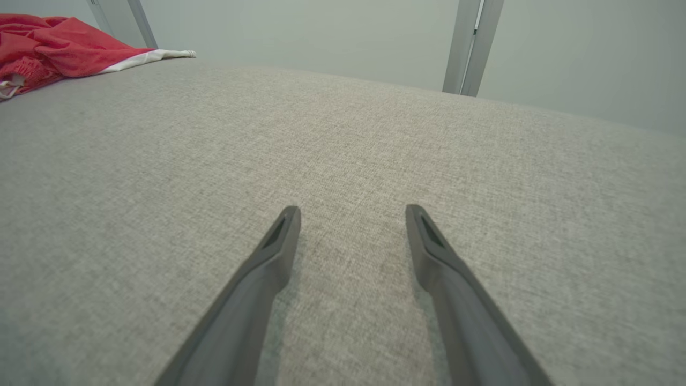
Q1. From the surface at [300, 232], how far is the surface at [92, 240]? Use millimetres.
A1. 93mm

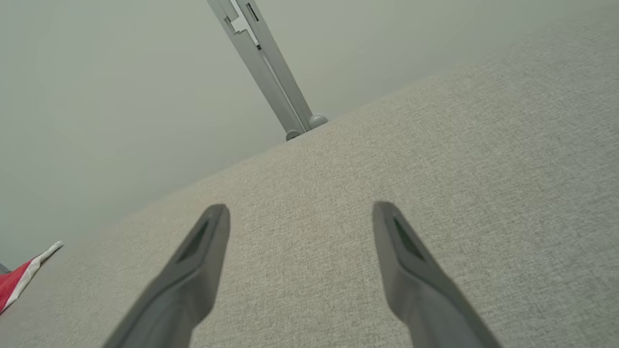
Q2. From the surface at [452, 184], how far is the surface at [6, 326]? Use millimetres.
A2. 537mm

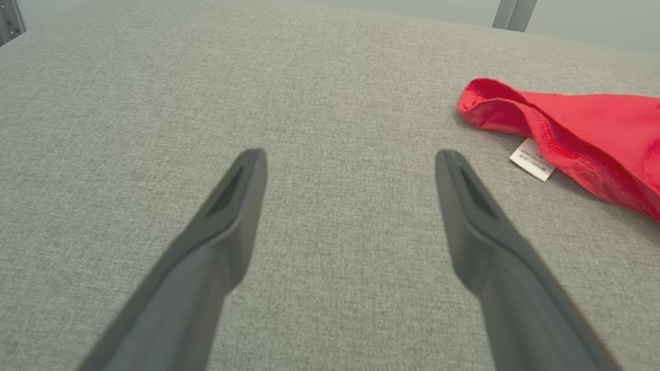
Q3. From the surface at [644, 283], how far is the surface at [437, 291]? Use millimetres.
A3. 108mm

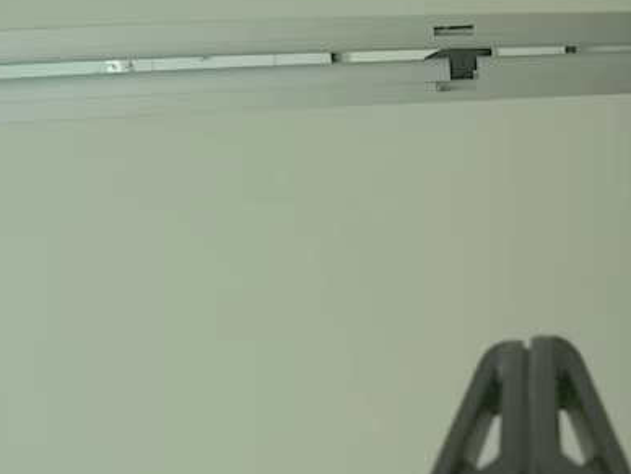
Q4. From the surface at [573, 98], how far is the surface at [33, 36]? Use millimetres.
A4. 435mm

